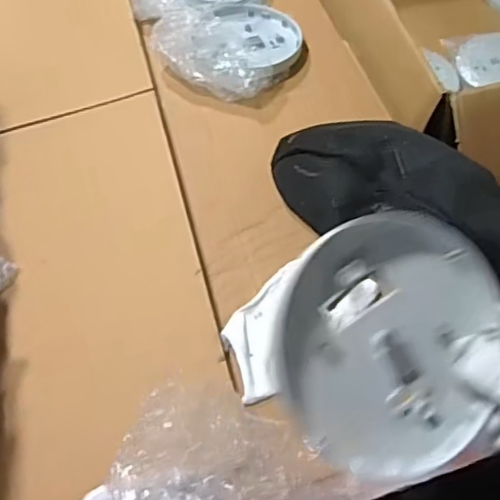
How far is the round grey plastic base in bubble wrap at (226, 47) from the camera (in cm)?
72.3
